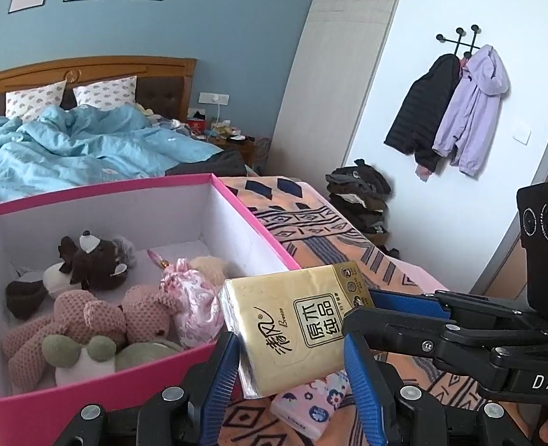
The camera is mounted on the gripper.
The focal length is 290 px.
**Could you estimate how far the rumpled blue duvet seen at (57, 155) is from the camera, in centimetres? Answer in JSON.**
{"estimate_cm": 90.3}

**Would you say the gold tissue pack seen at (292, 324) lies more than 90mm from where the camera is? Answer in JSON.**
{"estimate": true}

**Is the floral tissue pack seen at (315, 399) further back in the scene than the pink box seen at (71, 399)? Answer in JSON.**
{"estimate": true}

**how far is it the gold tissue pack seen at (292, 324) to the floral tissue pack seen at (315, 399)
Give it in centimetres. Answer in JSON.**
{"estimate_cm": 14.9}

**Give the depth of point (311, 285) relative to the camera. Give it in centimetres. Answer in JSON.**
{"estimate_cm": 13.1}

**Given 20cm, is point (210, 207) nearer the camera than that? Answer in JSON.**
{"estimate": false}

